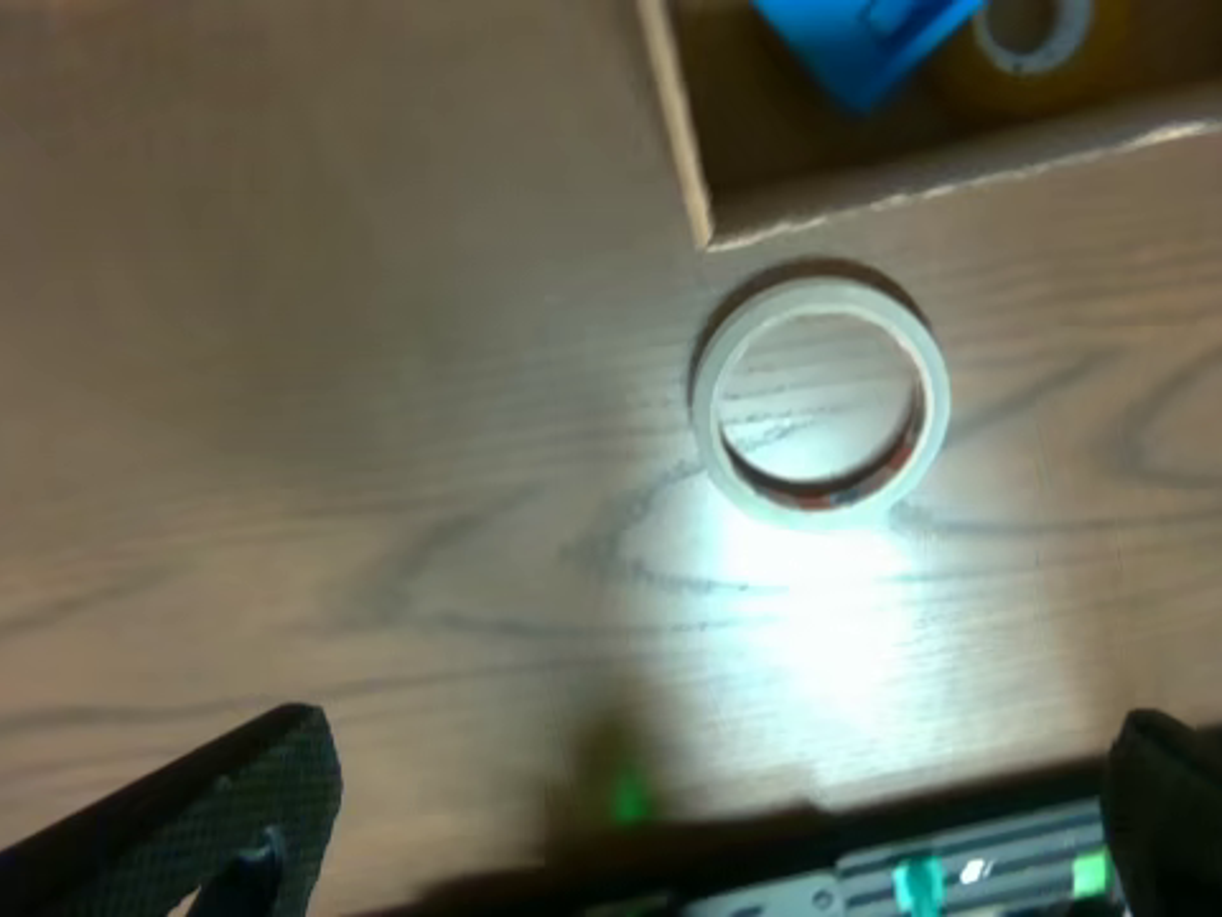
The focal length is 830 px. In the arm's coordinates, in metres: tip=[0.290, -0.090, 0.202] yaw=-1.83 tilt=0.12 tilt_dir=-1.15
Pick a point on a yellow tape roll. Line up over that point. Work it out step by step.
Yellow tape roll: at (1027, 64)
Where the gripper would land: (658, 330)
Offset right in the picture: about 0.119 m
Offset up in the picture: about 0.087 m
Picture right, in the arm's axes = (cos(yaw), sin(yaw)) = (cos(-1.83), sin(-1.83)) = (-0.256, -0.967)
Picture up, in the arm's axes = (-sin(yaw), cos(yaw)) = (0.967, -0.256)
Move = offset right * picture right + offset up * picture up = 0.119 * (-0.256, -0.967) + 0.087 * (0.967, -0.256) = (0.054, -0.137) m
New position = tip + move = (0.290, -0.090) + (0.054, -0.137) = (0.344, -0.227) m
Length of the move = sqrt(0.054^2 + (-0.137)^2) = 0.147 m
Already lined up (within 0.02 m)? 0.147 >= 0.02, so no
